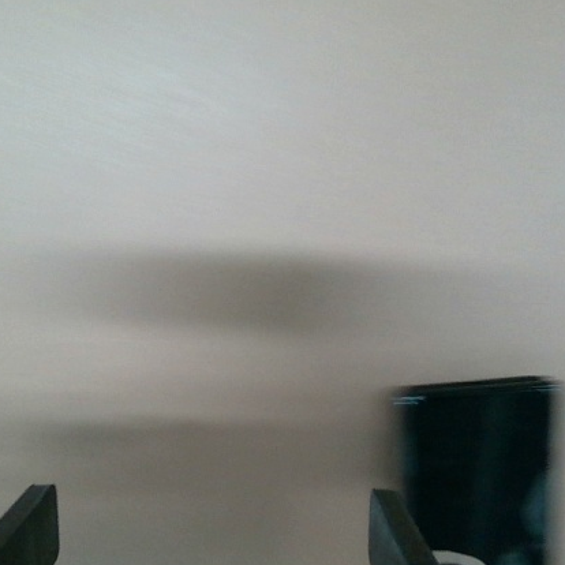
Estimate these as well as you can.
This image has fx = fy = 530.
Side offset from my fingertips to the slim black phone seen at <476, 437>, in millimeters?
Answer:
Should be 110 mm right.
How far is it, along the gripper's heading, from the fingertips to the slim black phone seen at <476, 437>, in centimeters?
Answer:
About 6.6 cm, forward only.
